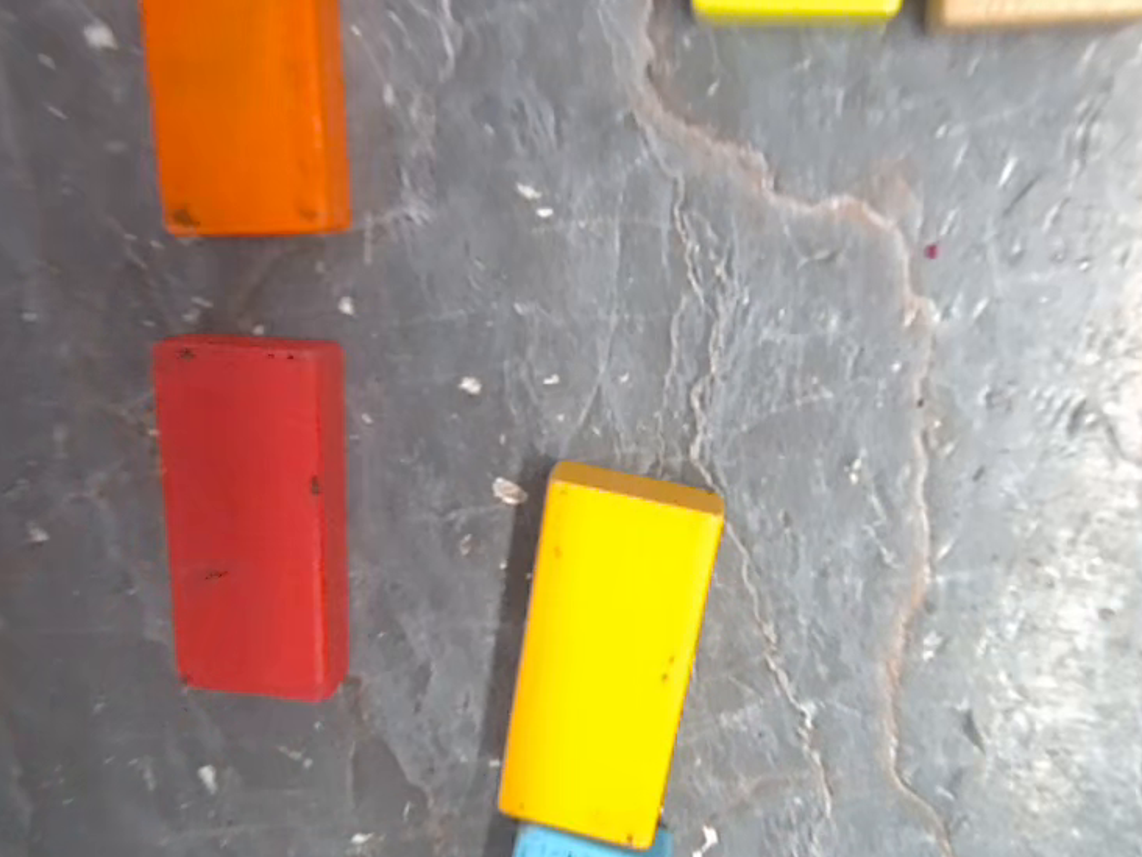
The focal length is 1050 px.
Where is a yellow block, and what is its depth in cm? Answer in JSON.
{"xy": [627, 534], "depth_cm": 17.1}
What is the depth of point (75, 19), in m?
0.18
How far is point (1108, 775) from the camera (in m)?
0.18
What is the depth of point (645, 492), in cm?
17.4
